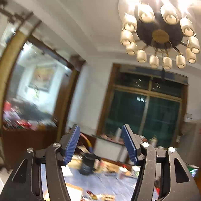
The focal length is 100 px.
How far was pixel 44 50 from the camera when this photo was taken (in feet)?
4.33

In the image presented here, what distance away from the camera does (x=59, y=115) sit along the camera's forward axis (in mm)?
1872

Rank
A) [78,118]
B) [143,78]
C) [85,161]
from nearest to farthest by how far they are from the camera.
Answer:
1. [85,161]
2. [143,78]
3. [78,118]

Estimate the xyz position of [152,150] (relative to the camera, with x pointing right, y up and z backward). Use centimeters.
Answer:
(4.4, -4.2, -6.3)

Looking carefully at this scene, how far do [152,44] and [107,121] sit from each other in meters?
1.75

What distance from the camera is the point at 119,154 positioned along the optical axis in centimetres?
174.1

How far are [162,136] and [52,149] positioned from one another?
2.22 m

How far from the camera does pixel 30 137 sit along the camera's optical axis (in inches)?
46.51

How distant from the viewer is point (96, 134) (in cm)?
201.6

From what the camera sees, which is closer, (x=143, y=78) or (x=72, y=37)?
(x=72, y=37)

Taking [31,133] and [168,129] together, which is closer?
[31,133]

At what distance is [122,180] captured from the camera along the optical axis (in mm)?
724

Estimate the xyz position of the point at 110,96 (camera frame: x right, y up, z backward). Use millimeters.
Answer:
(212, 99, -2128)

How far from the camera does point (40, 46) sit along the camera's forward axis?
4.005ft

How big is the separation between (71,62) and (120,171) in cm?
222.3

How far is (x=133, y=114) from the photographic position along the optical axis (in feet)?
6.39

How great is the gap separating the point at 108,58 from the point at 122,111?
4.492ft
